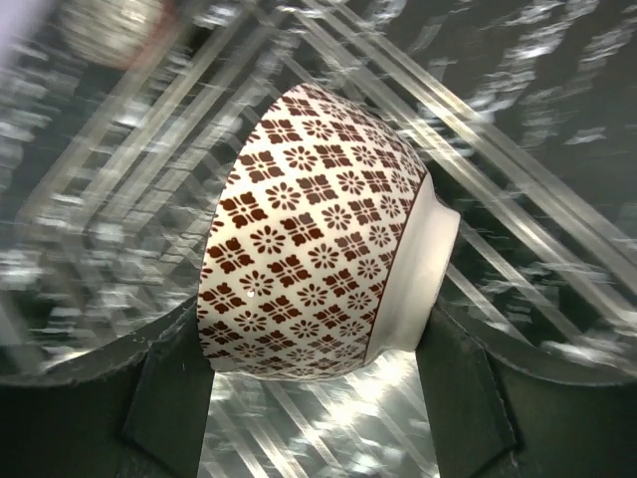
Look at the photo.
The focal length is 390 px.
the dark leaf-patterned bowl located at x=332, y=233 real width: 70 millimeters
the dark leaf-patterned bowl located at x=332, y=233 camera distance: 103 millimeters
